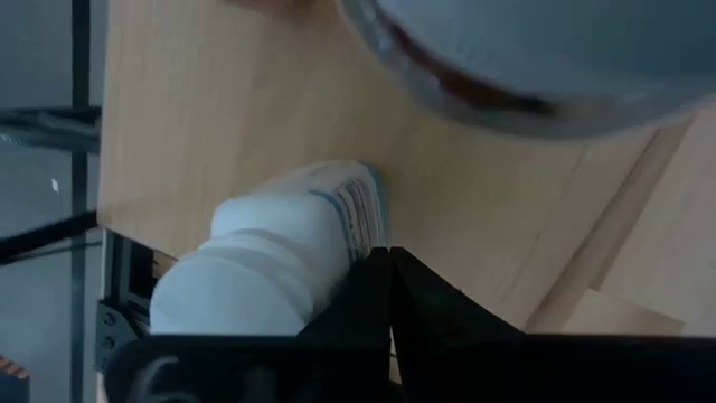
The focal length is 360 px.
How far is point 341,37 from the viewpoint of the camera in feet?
0.427

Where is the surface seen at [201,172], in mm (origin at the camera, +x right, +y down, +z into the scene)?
(-70, -14, 160)

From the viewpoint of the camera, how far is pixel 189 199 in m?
0.166

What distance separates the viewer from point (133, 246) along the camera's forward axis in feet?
0.743

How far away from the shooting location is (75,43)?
119.3 centimetres

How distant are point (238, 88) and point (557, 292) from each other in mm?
180

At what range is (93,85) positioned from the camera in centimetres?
122.3

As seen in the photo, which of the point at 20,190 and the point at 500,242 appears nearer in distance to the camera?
the point at 500,242

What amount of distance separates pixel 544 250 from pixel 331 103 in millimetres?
126

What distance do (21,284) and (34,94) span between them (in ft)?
3.002

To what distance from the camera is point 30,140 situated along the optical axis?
18.4cm

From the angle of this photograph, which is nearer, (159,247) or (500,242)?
(500,242)

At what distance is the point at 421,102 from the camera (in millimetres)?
130

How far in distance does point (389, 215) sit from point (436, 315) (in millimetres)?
80

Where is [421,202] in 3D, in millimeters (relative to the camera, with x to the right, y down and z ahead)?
(24, -1, 141)

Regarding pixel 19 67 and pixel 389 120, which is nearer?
pixel 389 120

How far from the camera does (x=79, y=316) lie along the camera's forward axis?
1.600 meters
